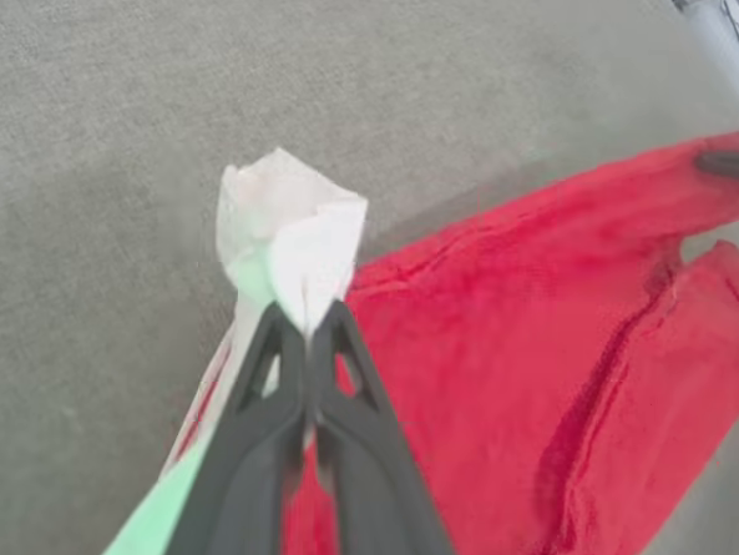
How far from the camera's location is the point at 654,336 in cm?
34.4

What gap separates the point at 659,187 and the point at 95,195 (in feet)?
0.938

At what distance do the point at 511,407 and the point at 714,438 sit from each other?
0.468ft

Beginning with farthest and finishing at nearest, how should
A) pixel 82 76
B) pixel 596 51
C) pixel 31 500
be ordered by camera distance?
pixel 596 51 > pixel 82 76 > pixel 31 500

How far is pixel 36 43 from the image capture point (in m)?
0.228

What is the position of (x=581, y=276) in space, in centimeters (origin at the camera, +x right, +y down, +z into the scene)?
(11.2, -0.1, 33.5)

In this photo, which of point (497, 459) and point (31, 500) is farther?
point (497, 459)

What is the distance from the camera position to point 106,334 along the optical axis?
0.198 meters

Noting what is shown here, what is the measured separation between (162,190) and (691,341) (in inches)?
11.88

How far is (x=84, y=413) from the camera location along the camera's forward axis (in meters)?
0.187

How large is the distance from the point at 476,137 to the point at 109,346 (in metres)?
0.228

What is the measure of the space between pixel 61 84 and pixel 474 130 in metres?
0.213

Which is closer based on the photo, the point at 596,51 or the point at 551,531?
the point at 551,531

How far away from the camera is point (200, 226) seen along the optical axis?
0.231m

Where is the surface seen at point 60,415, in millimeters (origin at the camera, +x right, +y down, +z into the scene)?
(-96, 43, 183)

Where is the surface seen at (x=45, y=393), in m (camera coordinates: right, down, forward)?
(-0.101, 0.037, 0.183)

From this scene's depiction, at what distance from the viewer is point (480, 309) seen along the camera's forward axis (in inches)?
11.42

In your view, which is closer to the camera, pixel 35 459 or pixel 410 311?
pixel 35 459

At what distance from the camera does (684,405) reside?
0.337 meters

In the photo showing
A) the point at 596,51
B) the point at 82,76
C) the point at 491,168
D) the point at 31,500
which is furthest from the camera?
the point at 596,51

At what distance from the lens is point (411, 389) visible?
0.253m

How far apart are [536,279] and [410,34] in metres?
0.158

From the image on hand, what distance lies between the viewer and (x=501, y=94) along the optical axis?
1.220 feet
